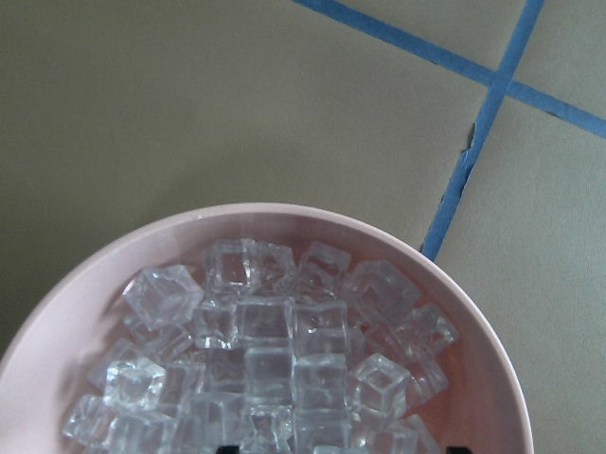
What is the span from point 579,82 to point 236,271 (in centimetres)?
23.3

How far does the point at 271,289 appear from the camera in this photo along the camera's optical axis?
0.665ft

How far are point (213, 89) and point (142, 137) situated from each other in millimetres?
50

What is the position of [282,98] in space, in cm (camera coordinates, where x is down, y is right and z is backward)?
(-7.5, -1.3, -25.7)

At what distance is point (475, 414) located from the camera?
0.189 m

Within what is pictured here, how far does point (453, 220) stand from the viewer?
10.27 inches

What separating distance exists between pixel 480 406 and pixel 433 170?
13.3 cm

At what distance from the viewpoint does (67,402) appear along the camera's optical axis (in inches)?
7.74

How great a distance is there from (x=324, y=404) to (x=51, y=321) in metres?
0.115

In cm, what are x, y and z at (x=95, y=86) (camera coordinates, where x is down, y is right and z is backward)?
(-8.1, -12.1, -25.4)

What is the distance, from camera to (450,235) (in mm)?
261

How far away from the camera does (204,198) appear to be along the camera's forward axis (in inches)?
10.09

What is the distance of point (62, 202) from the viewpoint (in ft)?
0.830

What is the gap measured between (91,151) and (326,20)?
0.516 ft

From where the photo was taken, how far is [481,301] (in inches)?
10.30

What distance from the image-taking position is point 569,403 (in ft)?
0.866

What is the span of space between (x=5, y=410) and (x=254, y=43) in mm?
215

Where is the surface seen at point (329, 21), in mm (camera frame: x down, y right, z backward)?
(-121, 15, -258)
